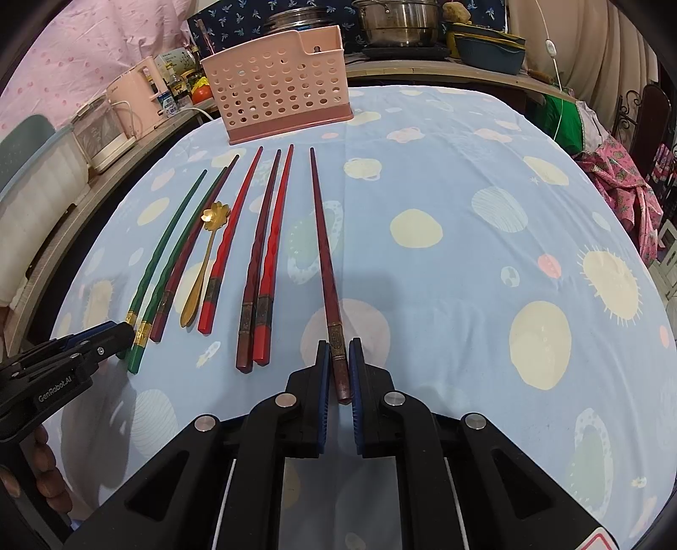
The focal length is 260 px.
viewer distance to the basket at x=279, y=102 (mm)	281
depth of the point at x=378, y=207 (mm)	180
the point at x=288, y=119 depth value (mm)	301
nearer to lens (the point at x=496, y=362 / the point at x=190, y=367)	point at x=496, y=362
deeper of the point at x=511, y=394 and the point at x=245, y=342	point at x=245, y=342
